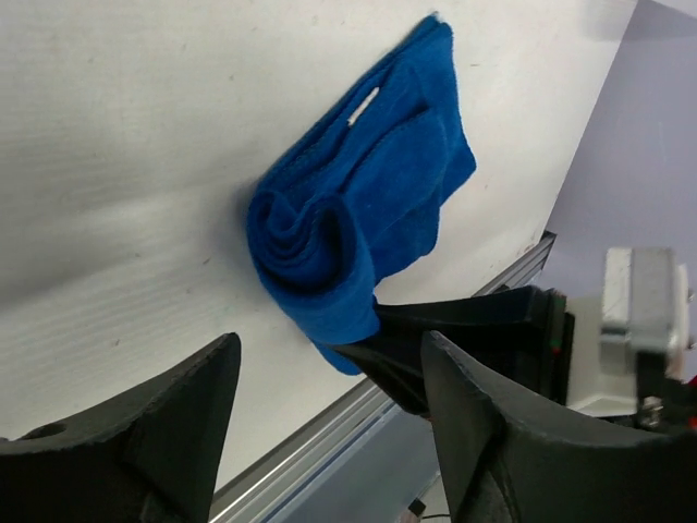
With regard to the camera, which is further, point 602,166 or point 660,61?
point 602,166

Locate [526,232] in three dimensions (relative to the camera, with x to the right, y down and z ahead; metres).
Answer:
(0.248, -0.047, 0.614)

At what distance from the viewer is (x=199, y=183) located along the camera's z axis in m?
0.17

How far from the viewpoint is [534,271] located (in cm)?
75.3

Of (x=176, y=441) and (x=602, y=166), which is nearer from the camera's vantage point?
(x=176, y=441)

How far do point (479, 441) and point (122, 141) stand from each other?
0.14 metres

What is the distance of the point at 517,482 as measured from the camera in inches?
2.61

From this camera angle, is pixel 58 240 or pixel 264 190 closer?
pixel 58 240

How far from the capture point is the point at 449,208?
0.37m

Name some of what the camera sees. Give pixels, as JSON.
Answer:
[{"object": "blue towel", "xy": [359, 218]}]

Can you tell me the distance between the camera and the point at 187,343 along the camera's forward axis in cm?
20.8

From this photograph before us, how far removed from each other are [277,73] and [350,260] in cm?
8.6

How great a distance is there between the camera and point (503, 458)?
72mm

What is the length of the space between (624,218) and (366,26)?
2.104 ft

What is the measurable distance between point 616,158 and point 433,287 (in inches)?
17.40

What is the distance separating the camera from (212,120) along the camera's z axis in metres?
0.17

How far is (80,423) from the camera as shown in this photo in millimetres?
74

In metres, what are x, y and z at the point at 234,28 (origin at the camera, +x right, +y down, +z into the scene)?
(-0.045, -0.088, 0.156)
